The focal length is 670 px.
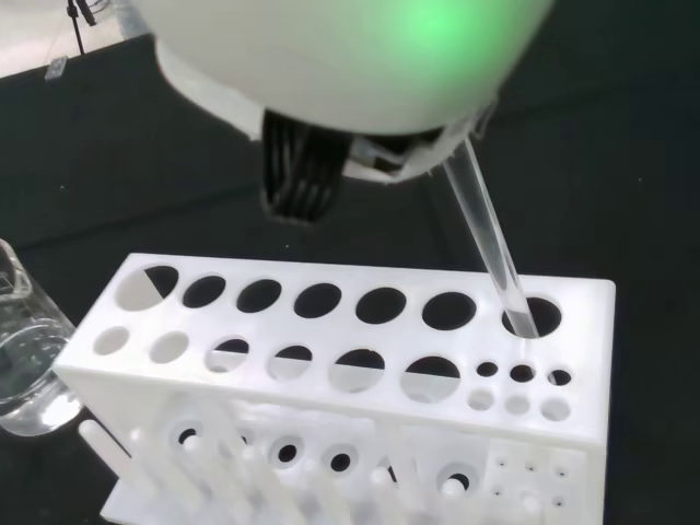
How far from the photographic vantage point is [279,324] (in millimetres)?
283

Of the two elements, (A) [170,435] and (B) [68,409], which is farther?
(B) [68,409]

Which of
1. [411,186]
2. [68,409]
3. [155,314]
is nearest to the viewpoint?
[155,314]

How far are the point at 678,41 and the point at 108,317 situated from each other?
0.457m

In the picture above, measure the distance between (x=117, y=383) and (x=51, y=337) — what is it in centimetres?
10.7

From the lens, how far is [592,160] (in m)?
0.440

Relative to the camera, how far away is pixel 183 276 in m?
0.316

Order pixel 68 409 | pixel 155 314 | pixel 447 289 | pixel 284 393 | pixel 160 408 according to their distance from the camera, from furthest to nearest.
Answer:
pixel 68 409, pixel 160 408, pixel 155 314, pixel 447 289, pixel 284 393

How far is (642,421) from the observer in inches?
12.14

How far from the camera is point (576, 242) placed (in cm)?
39.3

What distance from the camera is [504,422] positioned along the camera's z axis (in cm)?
23.0

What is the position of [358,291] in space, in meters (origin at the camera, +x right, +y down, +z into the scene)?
(0.002, 0.012, 0.287)

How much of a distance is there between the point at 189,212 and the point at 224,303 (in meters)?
0.222

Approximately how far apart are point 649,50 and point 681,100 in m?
0.070

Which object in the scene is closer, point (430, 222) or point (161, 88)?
point (430, 222)

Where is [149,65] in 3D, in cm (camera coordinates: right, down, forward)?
(-21.2, -20.7, 70.0)

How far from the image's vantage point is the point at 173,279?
0.335 metres

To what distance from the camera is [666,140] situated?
43.7 cm

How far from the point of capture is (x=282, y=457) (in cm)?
33.6

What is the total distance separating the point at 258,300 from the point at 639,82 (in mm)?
338

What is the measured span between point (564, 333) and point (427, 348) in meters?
0.051

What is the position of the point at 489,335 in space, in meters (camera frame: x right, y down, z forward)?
(0.052, 0.028, 0.257)

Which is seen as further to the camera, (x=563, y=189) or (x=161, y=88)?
(x=161, y=88)
